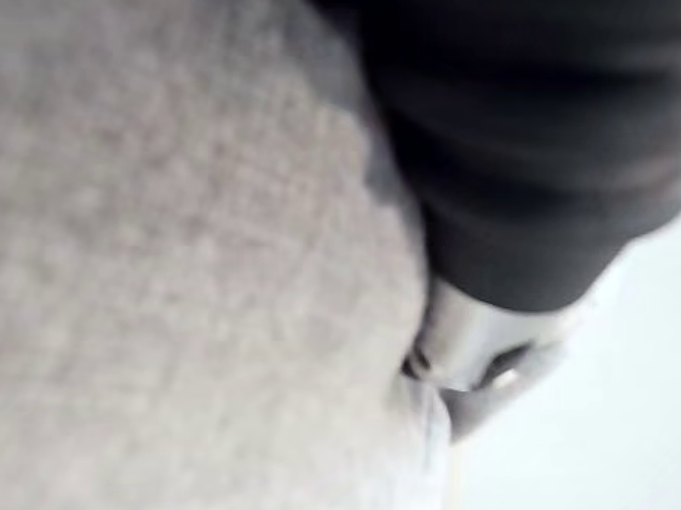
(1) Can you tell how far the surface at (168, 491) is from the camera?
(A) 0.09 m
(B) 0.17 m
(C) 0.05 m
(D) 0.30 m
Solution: C
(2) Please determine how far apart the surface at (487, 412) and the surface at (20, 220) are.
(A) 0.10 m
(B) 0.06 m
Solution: A
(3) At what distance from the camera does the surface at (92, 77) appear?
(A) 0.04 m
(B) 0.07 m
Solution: A
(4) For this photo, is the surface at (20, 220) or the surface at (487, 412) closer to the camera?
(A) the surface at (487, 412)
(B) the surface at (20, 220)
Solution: B
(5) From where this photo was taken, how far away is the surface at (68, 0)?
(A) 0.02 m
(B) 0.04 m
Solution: B
